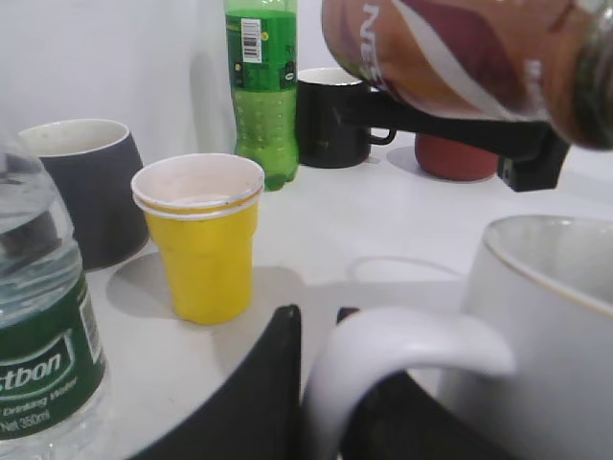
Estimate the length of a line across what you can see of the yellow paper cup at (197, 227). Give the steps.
Actual size ~ 10.1 cm
Edge pixels: (197, 153), (197, 323)
Size in the image = 323 - 153 = 170 px
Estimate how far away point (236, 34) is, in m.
0.38
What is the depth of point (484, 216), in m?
0.40
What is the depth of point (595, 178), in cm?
46.5
